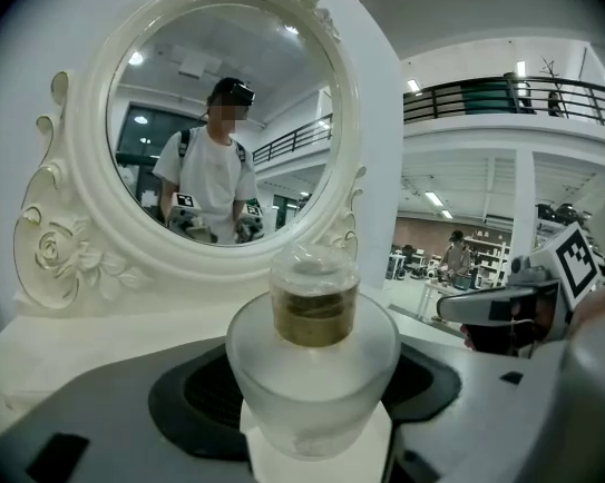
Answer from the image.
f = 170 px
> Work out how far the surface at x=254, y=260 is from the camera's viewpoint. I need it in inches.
approx. 10.4in
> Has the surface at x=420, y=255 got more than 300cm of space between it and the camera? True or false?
true
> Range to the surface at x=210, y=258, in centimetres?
approx. 22.1cm
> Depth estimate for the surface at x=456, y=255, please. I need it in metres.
approx. 2.081m
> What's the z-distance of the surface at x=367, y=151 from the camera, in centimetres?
approx. 46.3cm
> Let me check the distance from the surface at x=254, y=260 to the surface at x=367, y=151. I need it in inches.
approx. 17.9in
